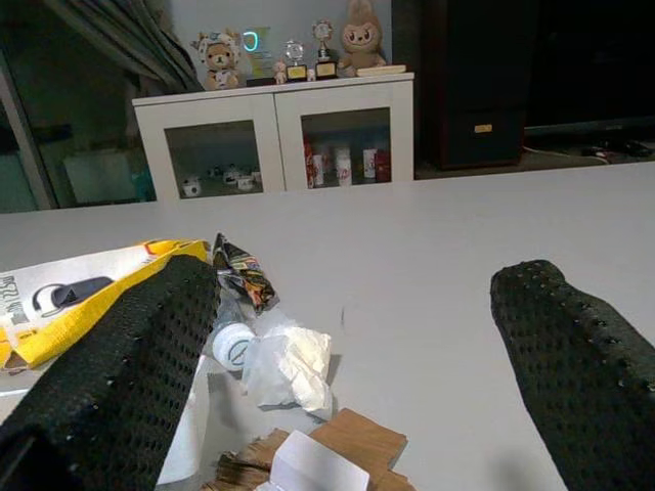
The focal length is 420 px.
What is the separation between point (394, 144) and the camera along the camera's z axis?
1.12m

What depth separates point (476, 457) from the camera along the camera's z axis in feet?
0.69

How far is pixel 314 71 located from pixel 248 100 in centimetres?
33.5

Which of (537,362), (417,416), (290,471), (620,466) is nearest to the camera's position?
(620,466)

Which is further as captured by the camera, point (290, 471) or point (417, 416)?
point (417, 416)

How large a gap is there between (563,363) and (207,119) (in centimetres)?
111.5

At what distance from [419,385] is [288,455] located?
11.2 cm

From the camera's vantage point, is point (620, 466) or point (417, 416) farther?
point (417, 416)

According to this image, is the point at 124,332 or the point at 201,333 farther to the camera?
the point at 201,333

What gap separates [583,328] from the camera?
69 mm

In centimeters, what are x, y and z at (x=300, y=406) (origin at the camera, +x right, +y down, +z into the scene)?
(-1.5, 10.4, 25.8)

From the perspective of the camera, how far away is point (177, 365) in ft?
0.27

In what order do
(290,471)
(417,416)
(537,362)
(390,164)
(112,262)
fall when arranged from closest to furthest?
(537,362)
(290,471)
(417,416)
(112,262)
(390,164)

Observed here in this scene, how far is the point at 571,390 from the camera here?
0.07m

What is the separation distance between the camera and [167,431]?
0.257 ft

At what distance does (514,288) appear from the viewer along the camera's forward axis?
3.59 inches

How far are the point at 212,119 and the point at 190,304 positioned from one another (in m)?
1.08

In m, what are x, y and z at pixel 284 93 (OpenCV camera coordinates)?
(-0.104, -0.376, 1.057)

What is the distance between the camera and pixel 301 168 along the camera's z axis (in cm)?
114.0

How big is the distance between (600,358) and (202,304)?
0.08 meters

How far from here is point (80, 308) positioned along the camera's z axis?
0.34m

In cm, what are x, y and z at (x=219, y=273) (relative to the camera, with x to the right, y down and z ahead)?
(-9.0, 2.8, 35.4)
